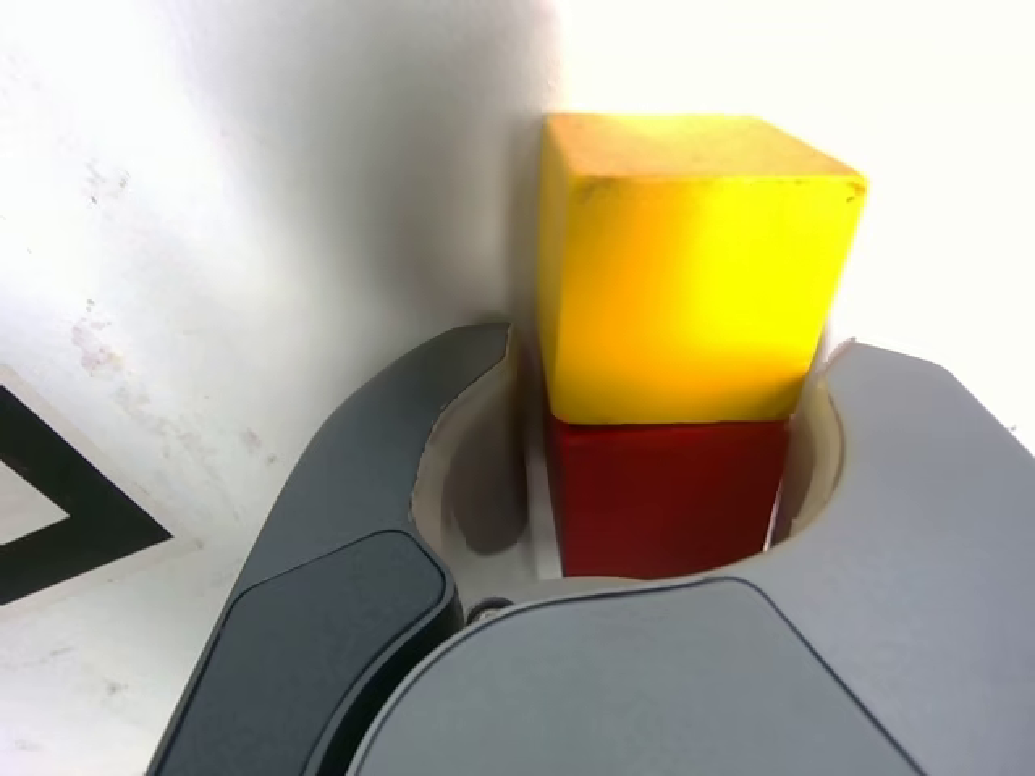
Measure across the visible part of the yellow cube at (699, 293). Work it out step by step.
Physical size ~ 5.2 cm
Edge pixels: (698, 420), (702, 116)
Size in pixels = sqrt((702 - 698)**2 + (420 - 116)**2) = 304 px
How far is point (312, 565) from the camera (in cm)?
7.4
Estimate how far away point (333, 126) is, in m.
0.113
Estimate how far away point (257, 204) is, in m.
0.120
